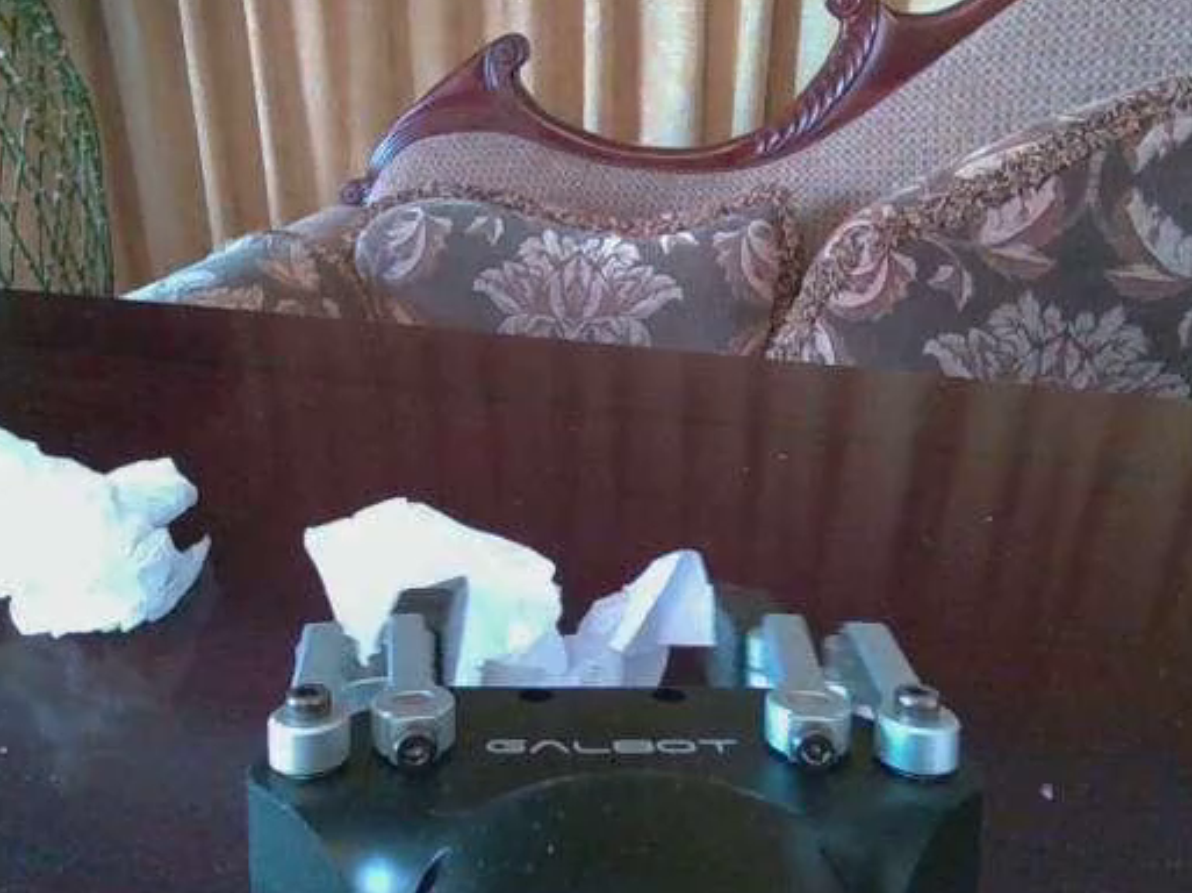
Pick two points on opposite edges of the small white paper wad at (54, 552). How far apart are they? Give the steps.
True size ≈ 5.0 cm
Edge pixels: (35, 633), (76, 461)
Size in the image = √((76 - 35)² + (633 - 461)²) = 177 px
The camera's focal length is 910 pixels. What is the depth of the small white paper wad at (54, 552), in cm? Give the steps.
Distance from the camera = focal length × true size / size in the image = 910 × 5.0 / 177 = 25.7 cm
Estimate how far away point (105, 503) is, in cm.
24.7
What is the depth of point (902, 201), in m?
1.256
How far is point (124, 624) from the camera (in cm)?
24.5
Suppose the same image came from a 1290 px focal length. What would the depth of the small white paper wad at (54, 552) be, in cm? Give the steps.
Distance from the camera = focal length × true size / size in the image = 1290 × 5.0 / 177 = 36.4 cm
